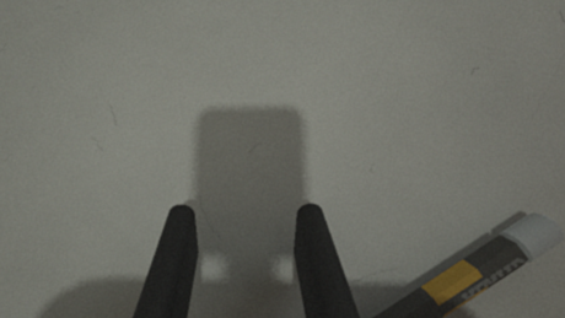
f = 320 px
(1) Does the pencil at column 458, row 284 sit beyond the 3 cm mark from the camera? Return a boolean.
Solution: True
(2) please estimate depth for pixel column 523, row 75
I need it in cm.
Solution: 9.9
(3) Are the camera and pixel column 537, row 150 more than 7 cm apart? Return a boolean.
Solution: True
(4) what's the real distance the pencil at column 458, row 284 to pixel column 509, row 59
I need it in cm.
Solution: 6.6
(5) Between pixel column 399, row 306 and pixel column 538, row 109, how far is it in cm?
Solution: 6.8
(6) Work out how far pixel column 509, row 59 is from the camera's viewpoint. I need it in cm.
Solution: 10.0
